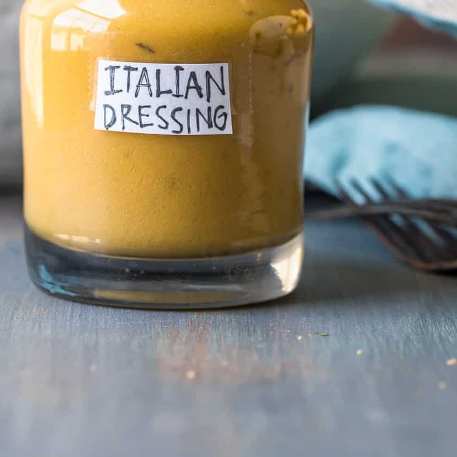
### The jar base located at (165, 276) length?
about 6.8 cm

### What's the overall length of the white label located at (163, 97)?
about 3.3 cm

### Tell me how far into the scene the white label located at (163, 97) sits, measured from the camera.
about 47.1 cm

